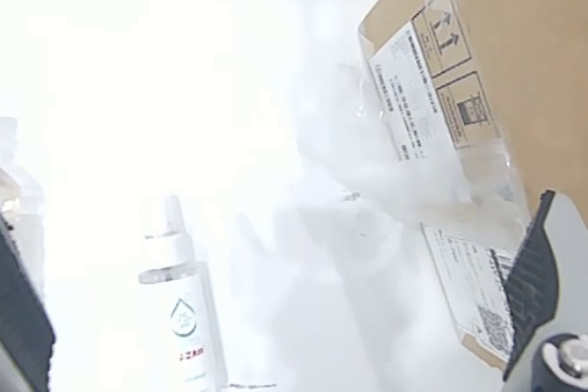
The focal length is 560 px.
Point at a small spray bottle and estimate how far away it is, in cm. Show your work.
Location: (178, 316)
Opposite edges: (144, 315), (207, 301)
Size in the image = sqrt((207 - 144)^2 + (315 - 301)^2) = 65 px
Real size ≈ 4.0 cm
Depth = focal length * real size / size in the image = 560 * 4.0 / 65 = 34.5 cm
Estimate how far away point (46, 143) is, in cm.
37.4
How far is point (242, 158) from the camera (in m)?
0.383
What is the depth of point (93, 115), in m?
0.376
